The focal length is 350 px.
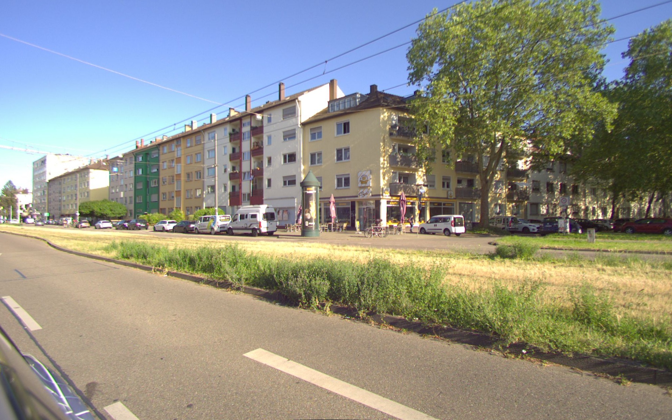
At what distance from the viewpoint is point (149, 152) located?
230ft

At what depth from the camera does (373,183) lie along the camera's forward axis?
35160 millimetres

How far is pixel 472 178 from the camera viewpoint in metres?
41.7

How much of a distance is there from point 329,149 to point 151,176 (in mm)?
46697

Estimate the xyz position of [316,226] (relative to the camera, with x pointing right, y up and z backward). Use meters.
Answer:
(-1.16, -1.45, -28.41)

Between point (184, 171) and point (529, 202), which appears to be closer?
point (529, 202)

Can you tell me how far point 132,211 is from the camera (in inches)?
2958

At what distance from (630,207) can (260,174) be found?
67346 millimetres

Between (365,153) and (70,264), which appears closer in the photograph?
(70,264)

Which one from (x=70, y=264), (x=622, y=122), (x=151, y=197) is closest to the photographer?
(x=70, y=264)

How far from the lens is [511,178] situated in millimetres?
45739

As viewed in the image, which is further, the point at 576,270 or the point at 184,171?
the point at 184,171

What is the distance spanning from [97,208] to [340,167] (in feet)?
198

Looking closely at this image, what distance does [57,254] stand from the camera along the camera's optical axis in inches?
582

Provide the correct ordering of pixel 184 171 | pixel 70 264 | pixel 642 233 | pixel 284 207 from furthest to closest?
pixel 184 171 → pixel 284 207 → pixel 642 233 → pixel 70 264

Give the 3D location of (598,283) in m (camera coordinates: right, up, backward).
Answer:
(5.09, -1.38, -6.64)

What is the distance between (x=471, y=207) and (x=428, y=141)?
14248 mm

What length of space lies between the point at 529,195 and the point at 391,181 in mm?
22938

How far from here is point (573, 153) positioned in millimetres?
33448

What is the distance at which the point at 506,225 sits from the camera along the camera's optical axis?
34539mm

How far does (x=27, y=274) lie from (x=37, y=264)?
9.18ft

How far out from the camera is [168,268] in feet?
29.6

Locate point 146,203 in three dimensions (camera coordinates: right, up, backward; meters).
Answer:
(-37.86, 1.01, -71.55)
